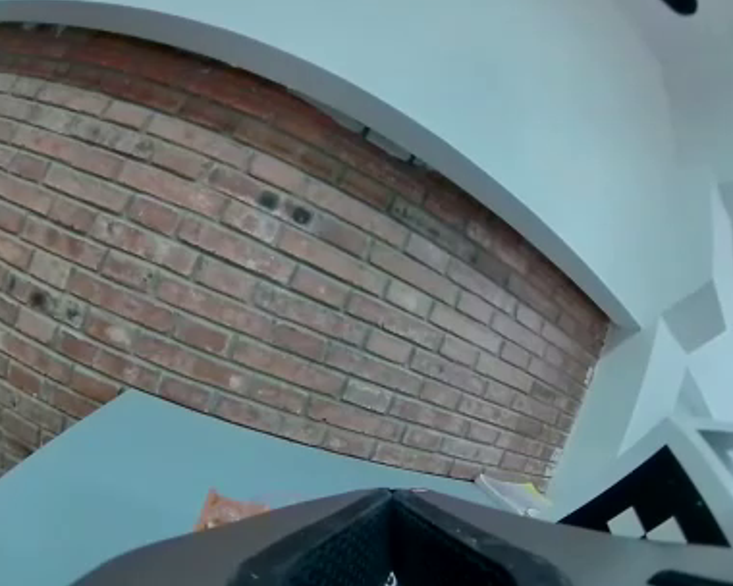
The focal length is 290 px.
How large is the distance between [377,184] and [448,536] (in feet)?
2.102

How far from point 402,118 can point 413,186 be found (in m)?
0.164

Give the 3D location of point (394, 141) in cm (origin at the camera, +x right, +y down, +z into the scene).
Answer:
(5.4, -31.5, 58.6)

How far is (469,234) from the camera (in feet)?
2.260

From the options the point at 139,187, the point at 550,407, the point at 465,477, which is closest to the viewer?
the point at 139,187

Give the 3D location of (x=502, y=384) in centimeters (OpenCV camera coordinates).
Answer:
(36.6, 23.8, 70.3)

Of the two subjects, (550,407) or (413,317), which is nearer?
(413,317)

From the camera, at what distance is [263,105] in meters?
0.565

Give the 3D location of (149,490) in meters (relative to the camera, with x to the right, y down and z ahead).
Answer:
(-0.257, 0.213, 0.244)

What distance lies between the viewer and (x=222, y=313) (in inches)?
20.67

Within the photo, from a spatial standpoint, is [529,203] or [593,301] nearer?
[529,203]

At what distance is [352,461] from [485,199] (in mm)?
649

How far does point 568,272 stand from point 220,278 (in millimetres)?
845

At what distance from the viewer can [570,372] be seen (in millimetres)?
790

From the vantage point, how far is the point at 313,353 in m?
0.569

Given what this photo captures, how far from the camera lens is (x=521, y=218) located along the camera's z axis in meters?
0.619

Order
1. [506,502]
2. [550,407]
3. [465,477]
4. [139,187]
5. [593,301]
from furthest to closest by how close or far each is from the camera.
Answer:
[593,301], [550,407], [465,477], [506,502], [139,187]

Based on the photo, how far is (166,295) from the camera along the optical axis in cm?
49.6

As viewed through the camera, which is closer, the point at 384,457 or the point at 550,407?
the point at 384,457

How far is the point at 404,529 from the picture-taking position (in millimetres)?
81

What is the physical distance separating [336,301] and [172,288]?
1.037ft

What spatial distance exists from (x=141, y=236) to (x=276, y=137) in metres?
0.321

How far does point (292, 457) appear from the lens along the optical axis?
477 millimetres
